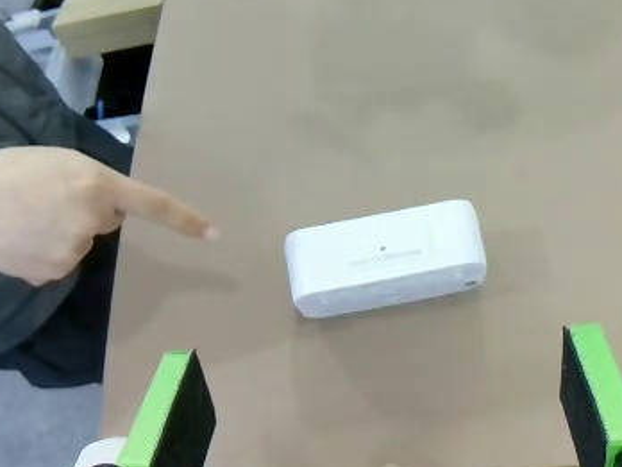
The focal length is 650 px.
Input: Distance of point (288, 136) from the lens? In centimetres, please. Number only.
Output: 56.3
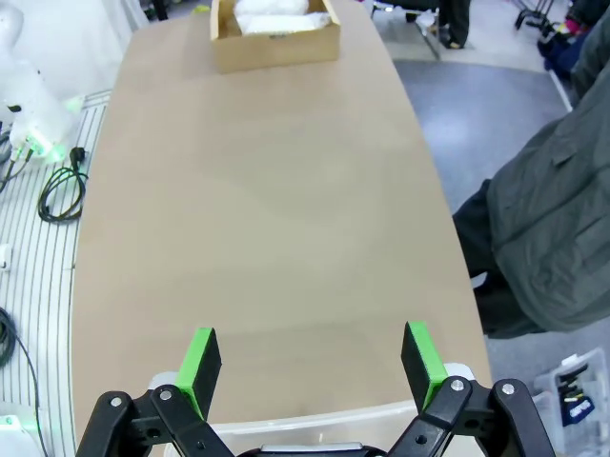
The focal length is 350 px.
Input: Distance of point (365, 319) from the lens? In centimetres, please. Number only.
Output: 44.2
